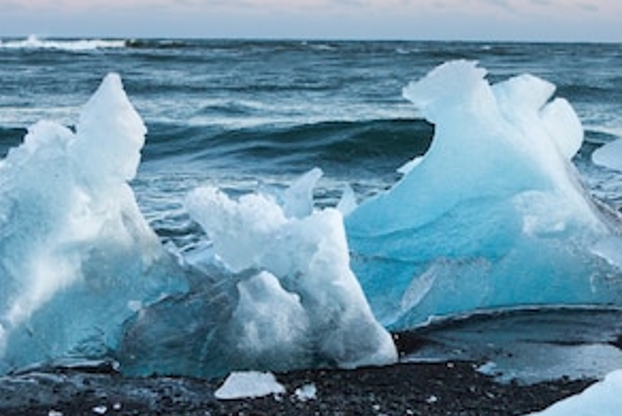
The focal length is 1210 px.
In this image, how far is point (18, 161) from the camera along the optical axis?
204 inches

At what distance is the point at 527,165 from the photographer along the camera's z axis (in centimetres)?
617

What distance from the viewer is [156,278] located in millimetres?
5432

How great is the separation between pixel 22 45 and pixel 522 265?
38033 mm

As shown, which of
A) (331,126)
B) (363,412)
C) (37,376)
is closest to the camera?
(363,412)

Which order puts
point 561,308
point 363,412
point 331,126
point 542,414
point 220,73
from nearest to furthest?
point 542,414, point 363,412, point 561,308, point 331,126, point 220,73

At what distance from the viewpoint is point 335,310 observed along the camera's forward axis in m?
4.95

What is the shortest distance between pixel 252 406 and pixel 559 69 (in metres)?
22.5

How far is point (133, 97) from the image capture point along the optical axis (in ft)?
62.2

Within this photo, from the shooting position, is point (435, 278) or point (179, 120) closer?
point (435, 278)

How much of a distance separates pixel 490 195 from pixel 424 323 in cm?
93

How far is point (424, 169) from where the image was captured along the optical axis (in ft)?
21.3

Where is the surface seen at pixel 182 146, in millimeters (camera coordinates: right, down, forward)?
(-1390, -665, 13296)

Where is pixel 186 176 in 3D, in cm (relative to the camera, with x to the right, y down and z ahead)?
(-112, -29, 1108)

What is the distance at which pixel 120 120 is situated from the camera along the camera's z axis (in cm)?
508

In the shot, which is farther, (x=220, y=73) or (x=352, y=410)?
(x=220, y=73)

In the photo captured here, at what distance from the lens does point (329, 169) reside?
11891mm

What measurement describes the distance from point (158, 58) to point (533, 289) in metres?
26.2

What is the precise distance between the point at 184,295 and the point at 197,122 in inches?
400

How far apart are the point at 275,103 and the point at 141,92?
2.94m

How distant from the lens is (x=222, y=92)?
65.0ft

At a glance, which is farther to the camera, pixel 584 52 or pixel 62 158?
pixel 584 52

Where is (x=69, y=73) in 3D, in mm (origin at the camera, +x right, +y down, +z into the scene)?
(-4645, -2574, 23891)
